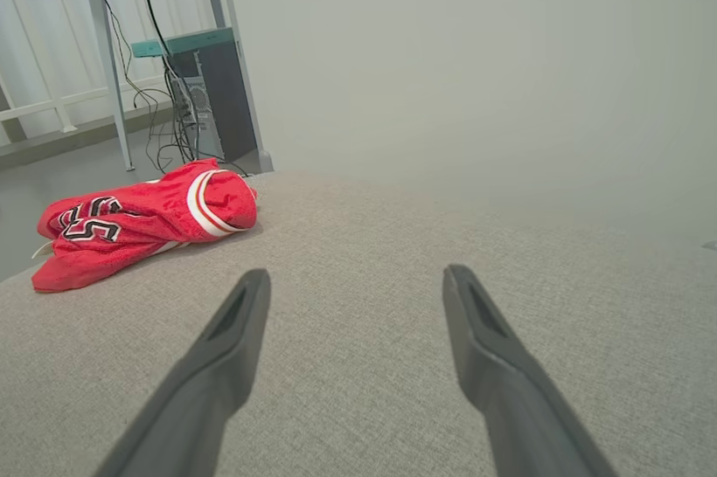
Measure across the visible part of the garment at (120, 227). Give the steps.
True size ≈ 18.7 cm
Edges: (52, 250), (246, 185)
Apparent size = √((246 − 52)² + (250 − 185)²) = 205 px
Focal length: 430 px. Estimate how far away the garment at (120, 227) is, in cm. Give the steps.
Depth = focal length × true size ÷ apparent size = 430 × 18.7 ÷ 205 = 39.2 cm
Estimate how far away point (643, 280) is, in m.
0.29
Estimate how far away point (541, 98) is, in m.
0.63
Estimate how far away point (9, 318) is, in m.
0.36
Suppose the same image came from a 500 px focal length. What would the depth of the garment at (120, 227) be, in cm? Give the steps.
Depth = focal length × true size ÷ apparent size = 500 × 18.7 ÷ 205 = 45.6 cm
